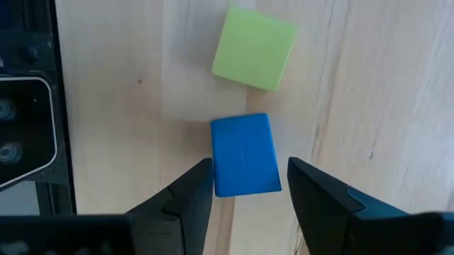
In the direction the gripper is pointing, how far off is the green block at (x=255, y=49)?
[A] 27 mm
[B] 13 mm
B
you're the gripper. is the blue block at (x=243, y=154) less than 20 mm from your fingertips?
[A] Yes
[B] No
A
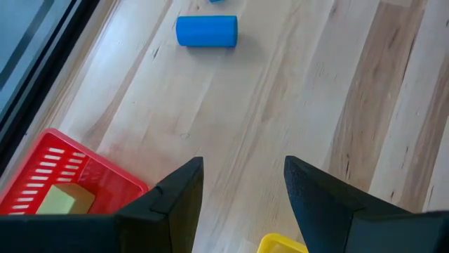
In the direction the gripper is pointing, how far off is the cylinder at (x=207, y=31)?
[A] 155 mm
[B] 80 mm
A
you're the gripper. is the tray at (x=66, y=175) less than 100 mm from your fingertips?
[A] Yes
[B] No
B
